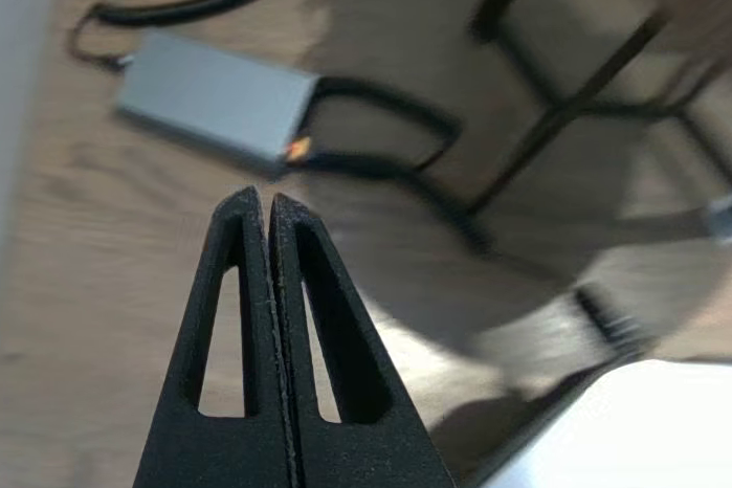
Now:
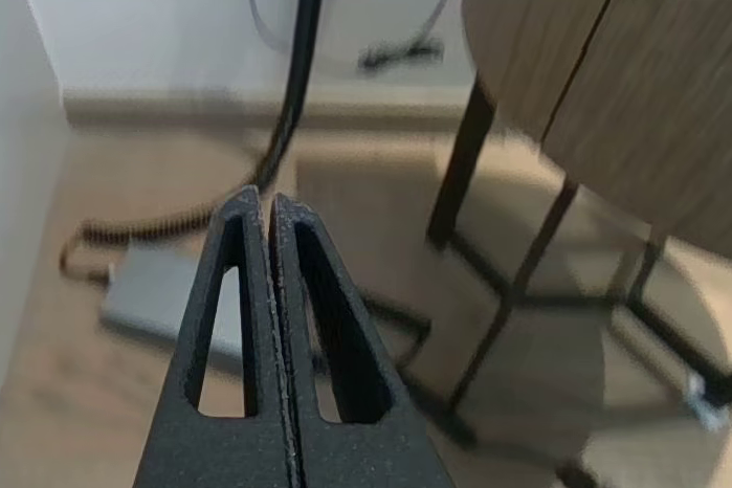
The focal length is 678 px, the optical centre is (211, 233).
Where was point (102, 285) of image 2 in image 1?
[115, 70]
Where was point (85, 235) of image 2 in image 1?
[96, 15]
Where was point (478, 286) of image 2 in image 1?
[518, 86]
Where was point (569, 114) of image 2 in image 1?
out of view
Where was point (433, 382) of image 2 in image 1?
[455, 185]
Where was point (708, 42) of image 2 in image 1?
out of view
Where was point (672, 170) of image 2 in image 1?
out of view
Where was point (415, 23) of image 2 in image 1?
out of view
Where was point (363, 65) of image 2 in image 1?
out of view
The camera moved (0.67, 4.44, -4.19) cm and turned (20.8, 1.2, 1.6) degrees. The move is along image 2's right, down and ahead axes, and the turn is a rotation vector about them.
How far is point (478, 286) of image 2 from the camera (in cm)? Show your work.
Match in image 1: (518, 86)
Lens distortion: small
Without the rotation = (518, 86) rotated by (-20.8, -1.2, -1.6) degrees = (496, 327)
Shift in y = 327 - 286 = 41 px
Pixels from centre = 327 - 233 = 94 px
Depth = (focal length × move down - pixels from centre × move ahead) / shift = (678 × 4.44 - 94 × (-4.19)) / 41 = (3010.32 - (-393.86)) / 41 = 3404.18 / 41 = 83.0 cm
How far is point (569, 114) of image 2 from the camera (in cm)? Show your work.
Match in image 1: out of view, so can't triangulate
Depth by eye ≈ 38.0 cm
